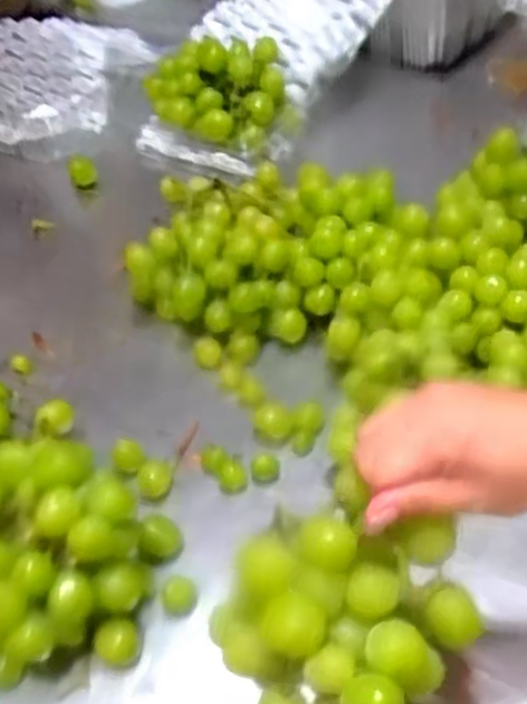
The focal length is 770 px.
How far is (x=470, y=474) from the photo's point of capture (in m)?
0.333

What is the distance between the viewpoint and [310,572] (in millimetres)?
333

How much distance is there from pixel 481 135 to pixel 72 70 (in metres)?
0.466

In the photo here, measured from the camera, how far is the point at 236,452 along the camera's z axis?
65.2cm

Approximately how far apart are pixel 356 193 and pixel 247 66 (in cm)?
21.4

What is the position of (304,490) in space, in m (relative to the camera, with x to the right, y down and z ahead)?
(0.031, 0.103, 0.558)

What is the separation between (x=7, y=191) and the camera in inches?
34.14

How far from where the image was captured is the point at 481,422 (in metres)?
0.336

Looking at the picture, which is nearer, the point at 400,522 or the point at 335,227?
the point at 400,522

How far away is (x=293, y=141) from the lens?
826 mm

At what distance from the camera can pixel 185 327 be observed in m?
0.757

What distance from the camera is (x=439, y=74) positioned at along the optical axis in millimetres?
973

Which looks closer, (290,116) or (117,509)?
(117,509)

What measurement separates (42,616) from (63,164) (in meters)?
0.540

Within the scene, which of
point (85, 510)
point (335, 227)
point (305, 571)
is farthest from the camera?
point (335, 227)

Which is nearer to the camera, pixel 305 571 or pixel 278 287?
pixel 305 571

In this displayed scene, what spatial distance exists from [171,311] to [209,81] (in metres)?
0.222

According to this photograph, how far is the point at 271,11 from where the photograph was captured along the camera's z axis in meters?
0.875

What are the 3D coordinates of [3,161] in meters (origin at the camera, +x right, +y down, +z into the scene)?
(-0.265, -0.186, 0.884)

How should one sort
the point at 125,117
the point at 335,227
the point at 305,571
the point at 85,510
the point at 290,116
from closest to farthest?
the point at 305,571 → the point at 85,510 → the point at 335,227 → the point at 290,116 → the point at 125,117

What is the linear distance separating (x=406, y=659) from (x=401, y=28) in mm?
828

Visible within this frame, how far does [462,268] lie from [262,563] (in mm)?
359

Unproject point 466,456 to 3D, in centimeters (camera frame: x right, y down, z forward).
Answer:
(9.0, 4.7, 33.0)
